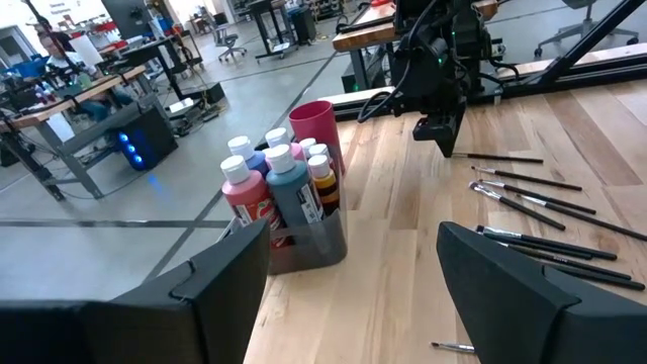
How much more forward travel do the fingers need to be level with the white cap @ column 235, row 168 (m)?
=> 0.251m
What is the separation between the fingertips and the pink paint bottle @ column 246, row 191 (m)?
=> 0.279m
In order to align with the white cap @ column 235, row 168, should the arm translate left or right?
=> left
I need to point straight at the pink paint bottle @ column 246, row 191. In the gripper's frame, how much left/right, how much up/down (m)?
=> left: 0.101m, then down: 0.078m
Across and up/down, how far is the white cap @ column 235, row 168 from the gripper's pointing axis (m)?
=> left: 0.112m, then down: 0.051m
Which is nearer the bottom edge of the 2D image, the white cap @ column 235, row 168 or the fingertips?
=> the fingertips
